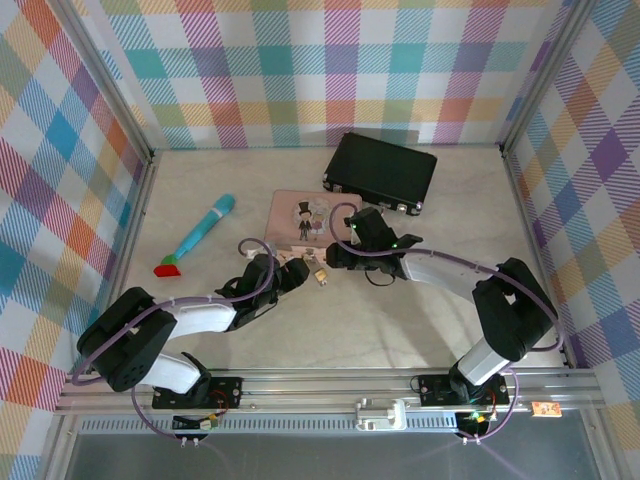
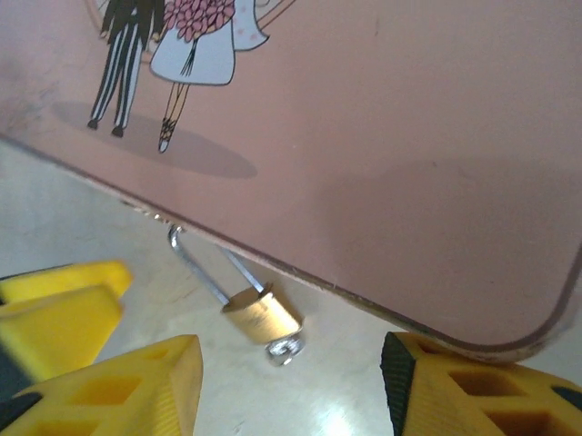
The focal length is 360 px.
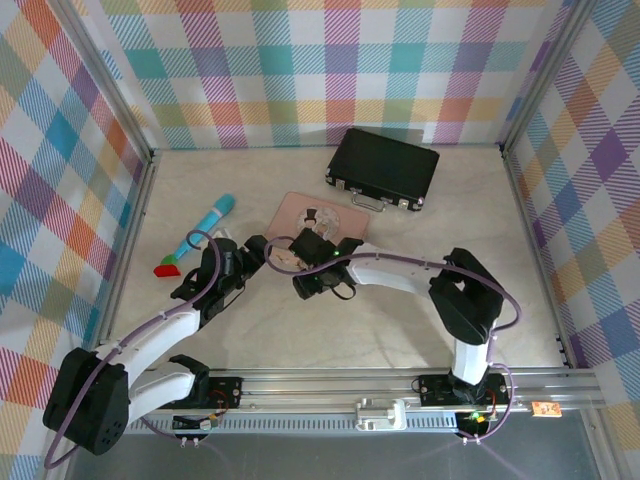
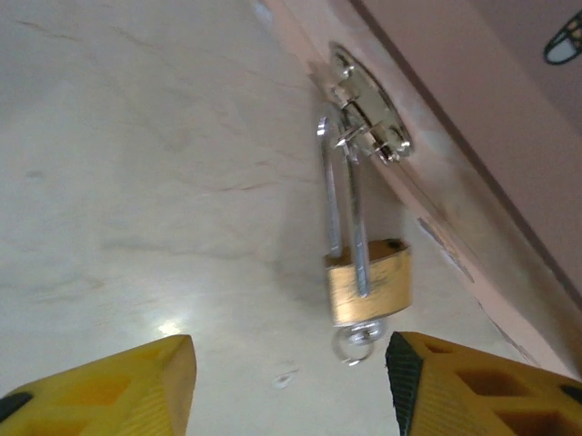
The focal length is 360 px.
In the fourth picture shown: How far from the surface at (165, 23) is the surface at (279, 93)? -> 0.055 m
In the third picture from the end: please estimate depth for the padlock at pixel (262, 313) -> 0.187 m
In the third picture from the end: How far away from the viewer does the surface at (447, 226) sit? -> 0.070 m
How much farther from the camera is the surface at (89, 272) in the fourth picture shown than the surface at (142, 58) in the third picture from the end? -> 0.036 m
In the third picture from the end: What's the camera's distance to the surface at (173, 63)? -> 0.111 m
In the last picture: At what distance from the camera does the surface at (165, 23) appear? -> 0.142 m
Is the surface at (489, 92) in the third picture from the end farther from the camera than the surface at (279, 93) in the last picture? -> no
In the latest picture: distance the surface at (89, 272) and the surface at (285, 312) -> 0.087 m
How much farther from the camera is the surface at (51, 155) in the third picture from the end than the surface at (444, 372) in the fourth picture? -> 0.075 m
